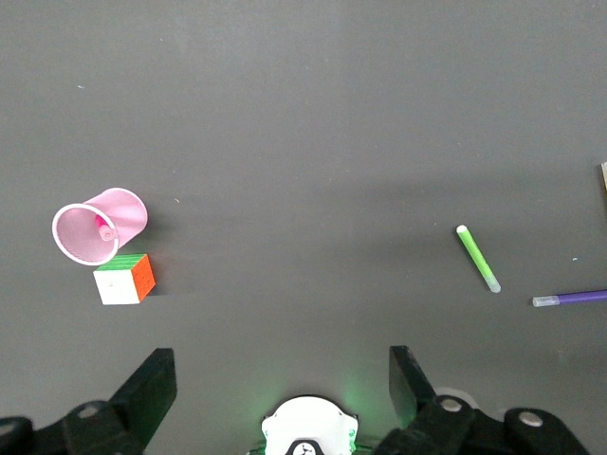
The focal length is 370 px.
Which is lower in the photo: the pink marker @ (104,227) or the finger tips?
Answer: The finger tips
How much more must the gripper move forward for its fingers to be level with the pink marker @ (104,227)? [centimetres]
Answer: 35.2 centimetres
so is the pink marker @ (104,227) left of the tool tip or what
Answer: Yes
